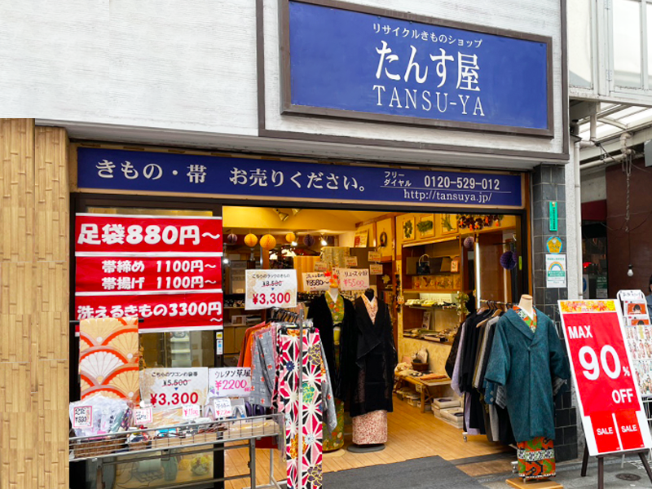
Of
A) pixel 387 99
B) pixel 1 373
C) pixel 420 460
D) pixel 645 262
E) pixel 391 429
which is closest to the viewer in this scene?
pixel 1 373

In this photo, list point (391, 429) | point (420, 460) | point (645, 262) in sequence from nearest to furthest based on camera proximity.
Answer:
point (420, 460) < point (391, 429) < point (645, 262)

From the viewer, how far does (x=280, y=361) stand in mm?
3693

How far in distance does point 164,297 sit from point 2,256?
1073 mm

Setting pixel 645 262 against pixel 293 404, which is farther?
pixel 645 262

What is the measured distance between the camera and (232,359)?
6.48 metres

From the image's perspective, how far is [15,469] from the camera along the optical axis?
3.19m

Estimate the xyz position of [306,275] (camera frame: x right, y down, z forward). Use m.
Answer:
(-0.21, 0.33, 5.39)

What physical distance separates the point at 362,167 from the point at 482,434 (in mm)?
3117

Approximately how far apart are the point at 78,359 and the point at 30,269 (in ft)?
2.48

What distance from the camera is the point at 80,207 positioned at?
3.65 m

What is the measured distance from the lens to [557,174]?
4.84 meters

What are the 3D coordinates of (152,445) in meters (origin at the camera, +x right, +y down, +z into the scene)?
(-1.07, 1.24, 3.11)

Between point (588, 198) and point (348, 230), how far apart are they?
14.5ft

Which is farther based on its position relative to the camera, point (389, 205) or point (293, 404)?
point (389, 205)

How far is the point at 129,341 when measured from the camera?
3521 mm

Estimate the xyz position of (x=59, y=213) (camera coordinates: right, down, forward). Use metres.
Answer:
(-1.77, -0.21, 3.33)

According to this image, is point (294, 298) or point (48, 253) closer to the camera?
point (48, 253)

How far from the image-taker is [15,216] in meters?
3.26

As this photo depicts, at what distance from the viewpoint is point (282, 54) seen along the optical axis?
12.2 ft

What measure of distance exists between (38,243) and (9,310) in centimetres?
47

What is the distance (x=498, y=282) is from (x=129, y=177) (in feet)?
14.9

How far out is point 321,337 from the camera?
5.23m
